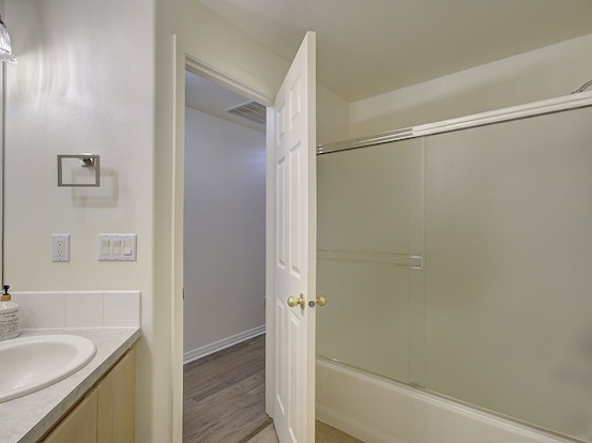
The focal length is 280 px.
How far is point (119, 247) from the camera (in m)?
1.191
